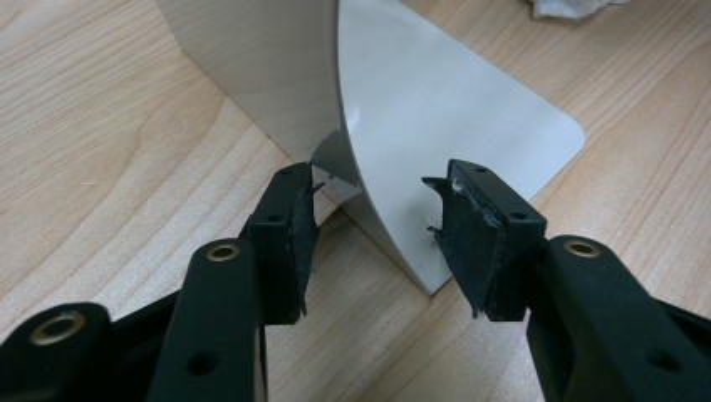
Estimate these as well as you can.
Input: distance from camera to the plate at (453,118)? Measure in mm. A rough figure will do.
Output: 130
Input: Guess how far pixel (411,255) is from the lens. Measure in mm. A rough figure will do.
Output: 107
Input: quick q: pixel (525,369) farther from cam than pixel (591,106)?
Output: No
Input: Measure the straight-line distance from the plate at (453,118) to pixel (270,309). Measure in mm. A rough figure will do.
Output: 93
